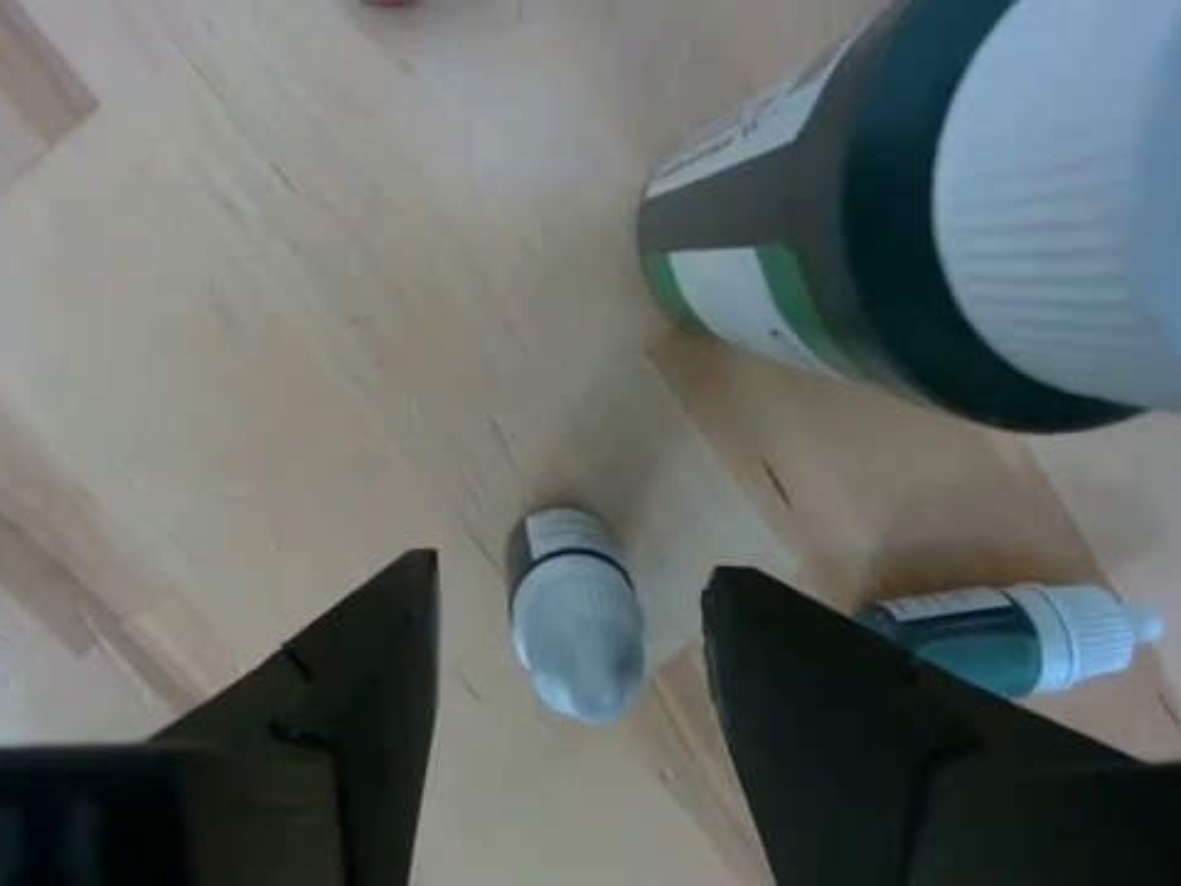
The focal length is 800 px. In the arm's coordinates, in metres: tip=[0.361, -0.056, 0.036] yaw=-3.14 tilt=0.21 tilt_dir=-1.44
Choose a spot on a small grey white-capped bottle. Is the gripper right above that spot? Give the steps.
Small grey white-capped bottle: pixel (572, 614)
Where the gripper would land: (582, 589)
Gap right in the image: about -0.002 m
Gap up in the image: about -0.001 m
Image right, in the arm's axes = (cos(yaw), sin(yaw)) = (cos(-3.14), sin(-3.14)) = (-1.000, -0.002)
Image up, in the arm's axes = (-sin(yaw), cos(yaw)) = (0.002, -1.000)
Move = gap right * image right + gap up * image up = -0.002 * (-1.000, -0.002) + (-0.001) * (0.002, -1.000) = (0.002, 0.001) m
New position = tip + move = (0.361, -0.056) + (0.002, 0.001) = (0.363, -0.055) m
Length of the move = sqrt(0.002^2 + 0.001^2) = 0.002 m
Lined up (within 0.02 m)? 0.002 < 0.02, so yes
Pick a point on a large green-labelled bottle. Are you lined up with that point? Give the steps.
Large green-labelled bottle: pixel (970, 210)
Where the gripper would land: (582, 589)
Gap right in the image: about 0.017 m
Gap up in the image: about 0.041 m
Image right, in the arm's axes = (cos(yaw), sin(yaw)) = (cos(-3.14), sin(-3.14)) = (-1.000, -0.002)
Image up, in the arm's axes = (-sin(yaw), cos(yaw)) = (0.002, -1.000)
Move = gap right * image right + gap up * image up = 0.017 * (-1.000, -0.002) + 0.041 * (0.002, -1.000) = (-0.017, -0.041) m
New position = tip + move = (0.361, -0.056) + (-0.017, -0.041) = (0.344, -0.097) m
Length of the move = sqrt((-0.017)^2 + (-0.041)^2) = 0.044 m
Lined up (within 0.02 m)? 0.044 >= 0.02, so no
